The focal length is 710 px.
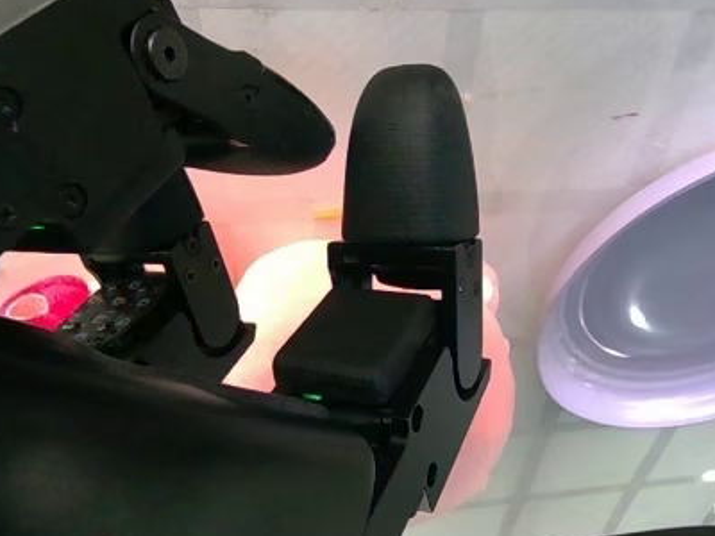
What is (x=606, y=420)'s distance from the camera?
352 millimetres

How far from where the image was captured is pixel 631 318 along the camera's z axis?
1.140 feet

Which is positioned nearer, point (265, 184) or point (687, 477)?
point (265, 184)

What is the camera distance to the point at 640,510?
0.522 m

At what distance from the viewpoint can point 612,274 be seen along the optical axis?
322mm

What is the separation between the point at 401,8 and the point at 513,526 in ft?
1.343

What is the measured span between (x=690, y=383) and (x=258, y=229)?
0.812 ft

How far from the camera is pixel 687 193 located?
29.2 centimetres

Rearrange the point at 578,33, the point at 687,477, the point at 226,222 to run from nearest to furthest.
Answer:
the point at 578,33 < the point at 226,222 < the point at 687,477

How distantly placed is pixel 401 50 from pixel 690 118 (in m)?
0.123

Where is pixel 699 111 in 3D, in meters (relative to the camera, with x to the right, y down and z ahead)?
(0.134, -0.061, 0.270)

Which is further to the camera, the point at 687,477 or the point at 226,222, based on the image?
the point at 687,477

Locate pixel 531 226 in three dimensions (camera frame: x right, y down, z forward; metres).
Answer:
(0.075, -0.018, 0.302)

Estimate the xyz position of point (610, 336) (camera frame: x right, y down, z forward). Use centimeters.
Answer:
(12.8, 3.5, 35.1)

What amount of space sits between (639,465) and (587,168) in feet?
0.902

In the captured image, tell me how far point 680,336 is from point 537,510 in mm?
198

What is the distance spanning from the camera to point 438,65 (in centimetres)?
24.3

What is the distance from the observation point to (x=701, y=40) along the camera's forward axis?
0.814ft

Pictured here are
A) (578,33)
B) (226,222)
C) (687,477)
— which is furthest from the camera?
(687,477)

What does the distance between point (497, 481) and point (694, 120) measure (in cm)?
27.6

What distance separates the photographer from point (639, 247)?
313mm

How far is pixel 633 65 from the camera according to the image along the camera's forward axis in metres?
0.253

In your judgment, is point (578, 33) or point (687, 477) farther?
point (687, 477)
